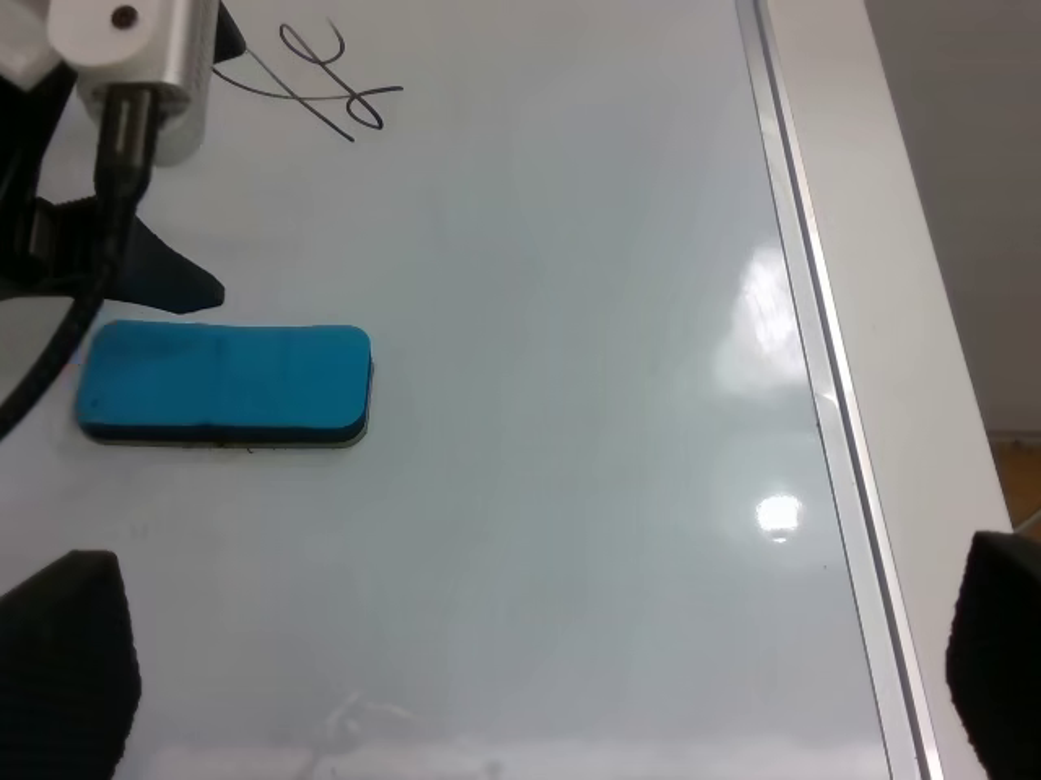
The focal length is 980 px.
> Out of the notes @ (326, 80) and the eraser @ (223, 381), which is closer in?
The eraser
> Not the pixel distance, the real one: how far is the notes @ (326, 80) from the eraser @ (223, 381)?
Roughly 20.9 cm
> How wide do my fingers need to spread to hold the eraser @ (223, 381)?
Roughly 4.7 cm
> how long is the eraser @ (223, 381)
Roughly 10.8 cm
